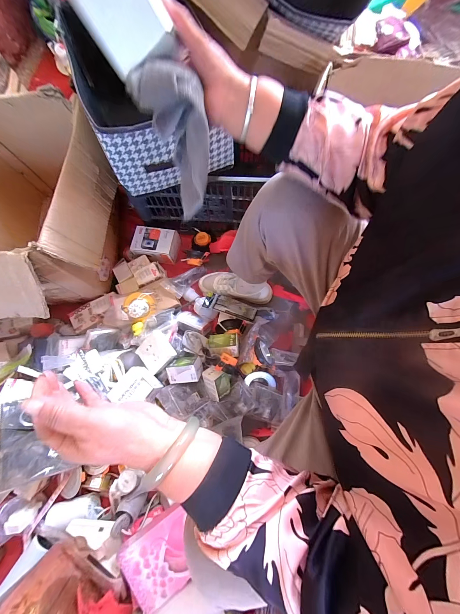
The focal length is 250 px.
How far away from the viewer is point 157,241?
2.773 ft

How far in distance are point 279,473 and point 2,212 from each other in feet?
3.78

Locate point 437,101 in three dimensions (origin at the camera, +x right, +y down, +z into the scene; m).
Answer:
(0.185, -0.183, 0.219)

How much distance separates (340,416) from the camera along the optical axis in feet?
0.81

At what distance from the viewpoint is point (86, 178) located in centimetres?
63.3

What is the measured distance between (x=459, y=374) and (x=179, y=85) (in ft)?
1.21

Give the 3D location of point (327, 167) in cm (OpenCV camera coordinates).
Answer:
(12.7, -18.1, 32.0)

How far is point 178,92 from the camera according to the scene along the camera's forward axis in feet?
0.88

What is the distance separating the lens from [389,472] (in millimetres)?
197

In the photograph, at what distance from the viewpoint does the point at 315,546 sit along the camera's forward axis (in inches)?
8.43

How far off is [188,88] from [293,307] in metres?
0.66

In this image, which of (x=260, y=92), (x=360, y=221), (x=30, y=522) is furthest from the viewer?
(x=30, y=522)

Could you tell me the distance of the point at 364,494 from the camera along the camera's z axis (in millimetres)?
224

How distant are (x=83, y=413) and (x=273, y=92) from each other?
412mm

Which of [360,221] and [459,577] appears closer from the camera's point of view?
[459,577]

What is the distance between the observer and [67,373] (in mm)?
640

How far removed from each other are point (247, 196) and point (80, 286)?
556 mm

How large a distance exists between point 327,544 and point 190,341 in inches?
21.59

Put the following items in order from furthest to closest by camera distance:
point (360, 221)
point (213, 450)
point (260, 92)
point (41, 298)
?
point (41, 298) → point (360, 221) → point (260, 92) → point (213, 450)

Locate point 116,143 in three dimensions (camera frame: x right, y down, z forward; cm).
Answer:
(-22.7, -32.7, 49.3)

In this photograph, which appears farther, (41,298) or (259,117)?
(41,298)

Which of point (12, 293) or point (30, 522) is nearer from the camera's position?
point (12, 293)

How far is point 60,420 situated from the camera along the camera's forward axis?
0.686ft
